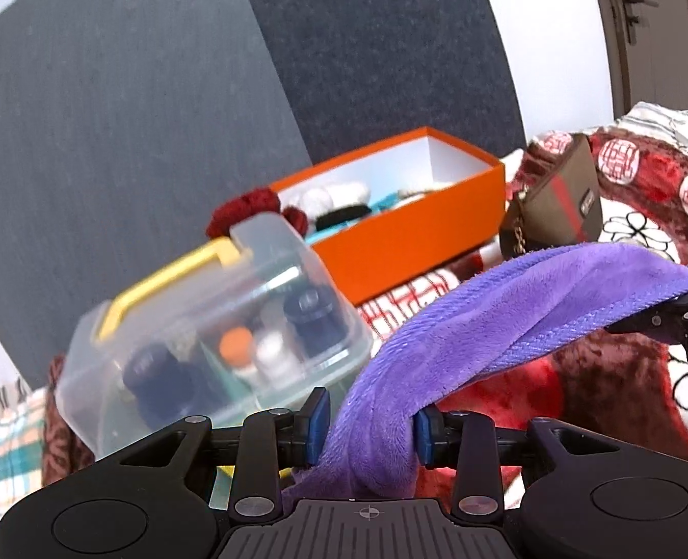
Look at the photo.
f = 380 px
1. Do you think point x=283, y=5 or point x=683, y=424 is closer to the camera?
Closer: point x=683, y=424
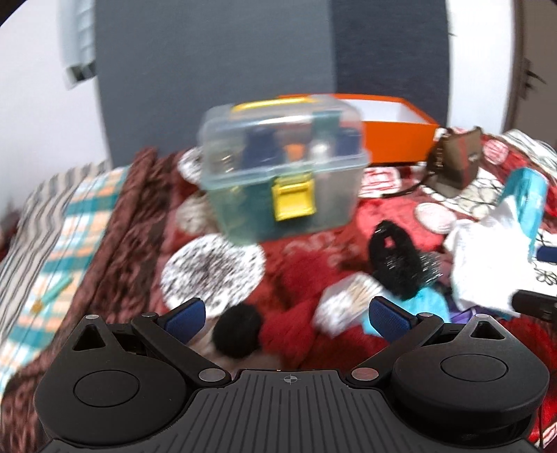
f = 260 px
2. Do you think point x=293, y=182 or point x=108, y=185 is closer to the camera?
Closer: point x=293, y=182
